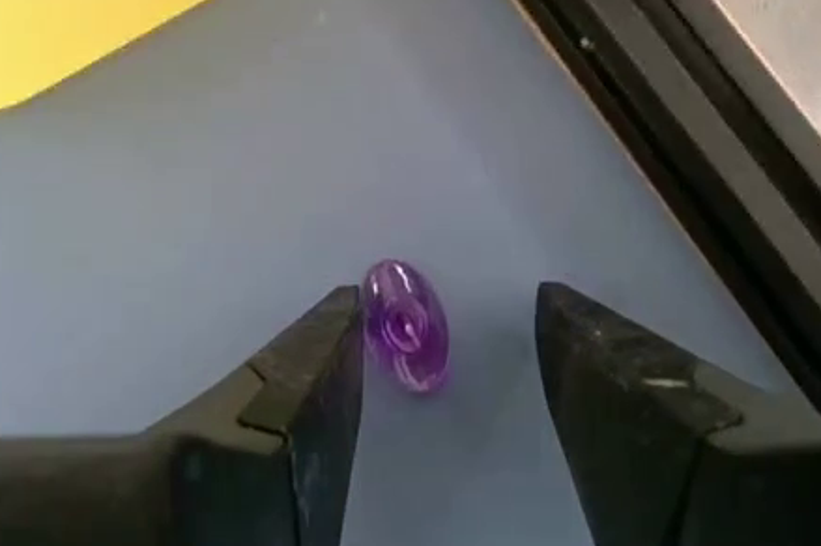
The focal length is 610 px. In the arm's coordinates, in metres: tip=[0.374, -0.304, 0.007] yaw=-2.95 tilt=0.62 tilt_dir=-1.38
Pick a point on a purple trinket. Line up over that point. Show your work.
Purple trinket: pixel (408, 328)
Where the gripper would land: (444, 325)
Gap right in the image ≈ -0.006 m
Gap up in the image ≈ -0.001 m
Image right, in the arm's axes = (cos(yaw), sin(yaw)) = (cos(-2.95), sin(-2.95)) = (-0.982, -0.190)
Image up, in the arm's axes = (-sin(yaw), cos(yaw)) = (0.190, -0.982)
Move = gap right × image right + gap up × image up = -0.006 × (-0.982, -0.190) + (-0.001) × (0.190, -0.982) = (0.006, 0.002) m
New position = tip + move = (0.374, -0.304) + (0.006, 0.002) = (0.380, -0.302) m
Length of the move = √(0.006² + 0.002²) = 0.006 m
Lined up before moving (within 0.02 m)? 0.006 < 0.02, so yes
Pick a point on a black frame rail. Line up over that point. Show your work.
Black frame rail: pixel (672, 165)
Where the gripper would land: (444, 325)
Gap right in the image ≈ 0.045 m
Gap up in the image ≈ 0.030 m
Image right, in the arm's axes = (cos(yaw), sin(yaw)) = (cos(-2.95), sin(-2.95)) = (-0.982, -0.190)
Image up, in the arm's axes = (-sin(yaw), cos(yaw)) = (0.190, -0.982)
Move = gap right × image right + gap up × image up = 0.045 × (-0.982, -0.190) + 0.030 × (0.190, -0.982) = (-0.038, -0.038) m
New position = tip + move = (0.374, -0.304) + (-0.038, -0.038) = (0.336, -0.342) m
Length of the move = √((-0.038)² + (-0.038)²) = 0.054 m
Lined up before moving (within 0.02 m)? 0.054 ≥ 0.02, so no
